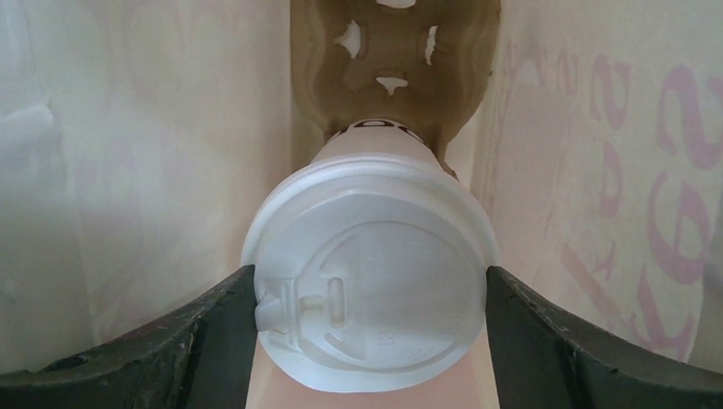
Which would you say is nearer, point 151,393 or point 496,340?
point 151,393

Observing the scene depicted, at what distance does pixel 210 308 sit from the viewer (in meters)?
0.10

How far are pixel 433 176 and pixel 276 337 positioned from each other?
0.07 meters

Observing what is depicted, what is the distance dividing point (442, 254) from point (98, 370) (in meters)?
0.09

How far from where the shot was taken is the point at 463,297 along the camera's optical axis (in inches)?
5.24

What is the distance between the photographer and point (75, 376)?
0.07 m

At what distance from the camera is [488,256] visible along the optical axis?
5.41 inches

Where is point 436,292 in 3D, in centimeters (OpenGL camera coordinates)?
(2.3, -2.6, -13.4)

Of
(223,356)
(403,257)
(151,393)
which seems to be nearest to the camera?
(151,393)

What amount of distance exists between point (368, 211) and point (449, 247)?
26 mm

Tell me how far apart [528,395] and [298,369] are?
0.235 feet

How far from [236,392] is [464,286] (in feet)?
0.23

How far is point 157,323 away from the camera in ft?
0.32

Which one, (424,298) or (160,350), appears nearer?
(160,350)

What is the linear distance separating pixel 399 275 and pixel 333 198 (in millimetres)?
30

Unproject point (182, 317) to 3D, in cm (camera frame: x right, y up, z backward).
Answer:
(-3.9, -2.5, -10.0)

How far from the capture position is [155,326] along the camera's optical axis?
0.318ft

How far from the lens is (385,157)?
132mm

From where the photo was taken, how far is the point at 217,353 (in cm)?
10.4

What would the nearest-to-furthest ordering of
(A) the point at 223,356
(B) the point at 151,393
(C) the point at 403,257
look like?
(B) the point at 151,393, (A) the point at 223,356, (C) the point at 403,257

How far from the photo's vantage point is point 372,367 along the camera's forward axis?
0.469 ft

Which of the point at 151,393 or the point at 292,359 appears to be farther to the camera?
the point at 292,359

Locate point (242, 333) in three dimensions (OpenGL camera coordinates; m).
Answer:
(-0.032, -0.035, -0.122)
